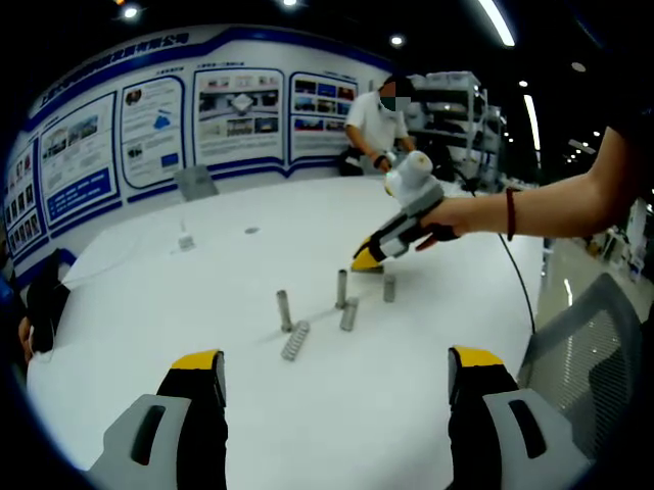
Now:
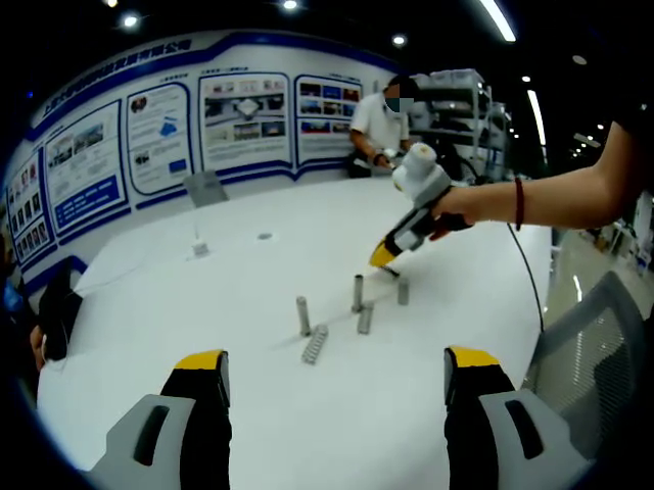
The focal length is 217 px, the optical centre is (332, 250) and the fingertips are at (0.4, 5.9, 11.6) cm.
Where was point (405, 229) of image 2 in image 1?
[392, 235]
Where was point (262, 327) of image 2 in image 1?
[243, 321]
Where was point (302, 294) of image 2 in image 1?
[284, 288]
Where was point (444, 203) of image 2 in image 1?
[434, 214]
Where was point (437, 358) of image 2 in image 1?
[431, 358]
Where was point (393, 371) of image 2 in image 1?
[378, 369]
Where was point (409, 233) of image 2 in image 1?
[396, 240]
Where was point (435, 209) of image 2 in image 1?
[425, 219]
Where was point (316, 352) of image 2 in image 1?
[296, 348]
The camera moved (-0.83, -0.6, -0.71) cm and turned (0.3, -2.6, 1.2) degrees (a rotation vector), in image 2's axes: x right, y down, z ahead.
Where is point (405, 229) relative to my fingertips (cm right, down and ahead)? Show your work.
Match in image 1: (392, 235)
Lens distortion: small
Corrected for the turn = (392, 235) rotated by (-0.3, 2.6, -1.2) degrees = (402, 235)
Shift in y = 235 - 229 = 6 px, too small to triangulate
Depth by eye ≈ 29.5 cm
Right of the camera ≈ 10.4 cm
Down from the camera ≈ -3.0 cm
Offset = (right, down, depth) - fingertips = (10.4, -3.0, 29.5) - (0.4, 5.9, 11.6) = (10.0, -8.9, 17.9) cm
Would the fingertips close on that exact spot? no
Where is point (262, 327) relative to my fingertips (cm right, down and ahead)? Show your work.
Match in image 1: (243, 321)
Lens distortion: small
Corrected for the turn = (243, 321) rotated by (-0.3, 2.6, -1.2) degrees = (256, 323)
Shift in x = 256 - 262 = -6 px, too small to triangulate
Depth by eye ≈ 27.4 cm
Right of the camera ≈ -9.6 cm
Down from the camera ≈ 10.6 cm
Offset = (right, down, depth) - fingertips = (-9.6, 10.6, 27.4) - (0.4, 5.9, 11.6) = (-10.0, 4.7, 15.8) cm
Would the fingertips close on that exact spot? no
